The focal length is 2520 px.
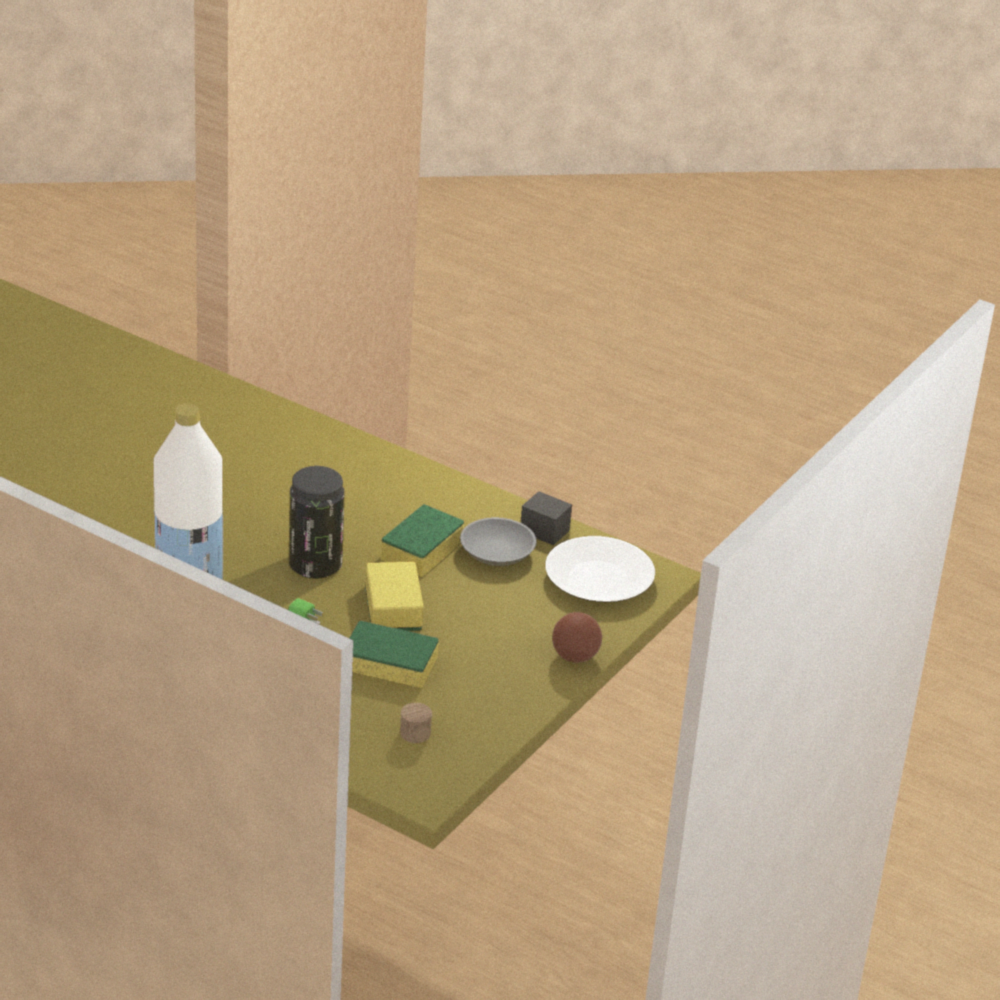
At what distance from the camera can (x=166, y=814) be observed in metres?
2.965

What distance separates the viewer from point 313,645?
2679 mm

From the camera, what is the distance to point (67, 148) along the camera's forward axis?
596.1 cm

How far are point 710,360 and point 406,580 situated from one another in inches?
87.58

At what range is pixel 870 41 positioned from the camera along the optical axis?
6119 millimetres

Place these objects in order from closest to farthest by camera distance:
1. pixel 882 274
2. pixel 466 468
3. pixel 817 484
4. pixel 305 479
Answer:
pixel 817 484
pixel 305 479
pixel 466 468
pixel 882 274

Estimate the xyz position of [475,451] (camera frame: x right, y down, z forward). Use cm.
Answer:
(-5.0, -9.9, 515.9)

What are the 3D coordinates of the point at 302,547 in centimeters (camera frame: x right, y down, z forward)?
(-26.9, 6.5, 343.3)

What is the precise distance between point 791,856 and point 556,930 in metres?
0.911

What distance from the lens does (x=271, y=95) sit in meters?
4.182

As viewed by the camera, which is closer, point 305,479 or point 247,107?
point 305,479

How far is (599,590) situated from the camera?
347.6 centimetres

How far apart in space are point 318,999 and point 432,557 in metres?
0.739

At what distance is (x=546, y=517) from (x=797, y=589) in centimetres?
76.5

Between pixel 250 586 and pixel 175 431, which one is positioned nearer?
pixel 175 431

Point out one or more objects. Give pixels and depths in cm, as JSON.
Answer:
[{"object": "sponge", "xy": [423, 539], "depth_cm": 349.2}, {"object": "plug", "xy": [305, 610], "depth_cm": 336.0}]

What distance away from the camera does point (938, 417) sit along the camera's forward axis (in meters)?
3.054

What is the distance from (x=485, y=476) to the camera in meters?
5.085
